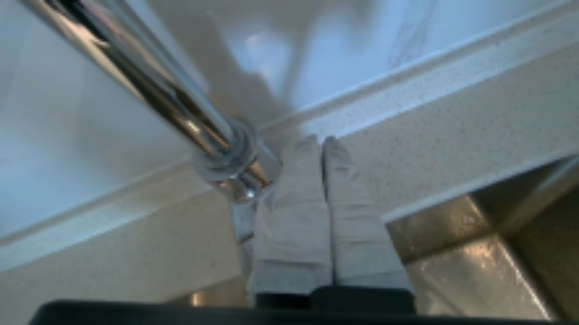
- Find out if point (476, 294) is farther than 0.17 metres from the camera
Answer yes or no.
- Yes.
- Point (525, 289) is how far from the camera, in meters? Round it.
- Approximately 0.37 metres.
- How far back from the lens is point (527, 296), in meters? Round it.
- Approximately 0.37 metres.
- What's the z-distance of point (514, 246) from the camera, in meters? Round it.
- Approximately 0.39 metres.
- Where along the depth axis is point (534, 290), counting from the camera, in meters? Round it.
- Approximately 0.37 metres.
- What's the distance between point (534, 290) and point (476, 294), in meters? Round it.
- Approximately 0.07 metres.
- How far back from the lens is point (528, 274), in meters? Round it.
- Approximately 0.37 metres.
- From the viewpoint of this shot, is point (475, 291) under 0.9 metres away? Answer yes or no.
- Yes.
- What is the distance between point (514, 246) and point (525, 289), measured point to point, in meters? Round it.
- Approximately 0.05 metres.
